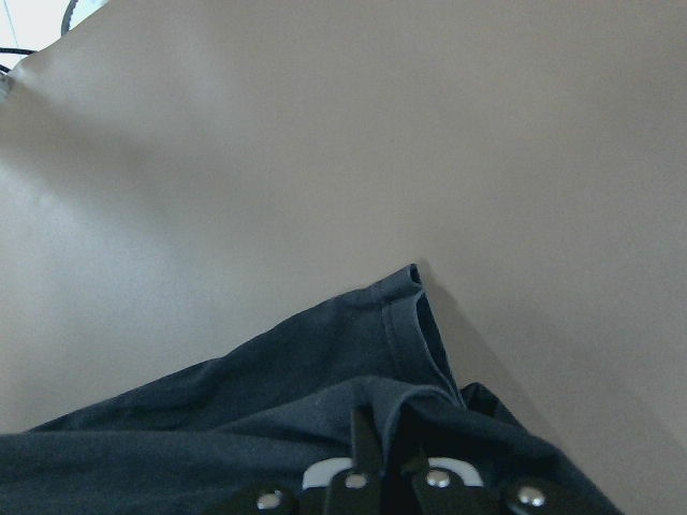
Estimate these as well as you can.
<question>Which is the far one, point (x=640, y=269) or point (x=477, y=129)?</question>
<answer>point (x=477, y=129)</answer>
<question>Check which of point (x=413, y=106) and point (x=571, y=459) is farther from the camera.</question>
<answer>point (x=413, y=106)</answer>
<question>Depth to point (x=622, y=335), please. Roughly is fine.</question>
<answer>approximately 22 cm</answer>
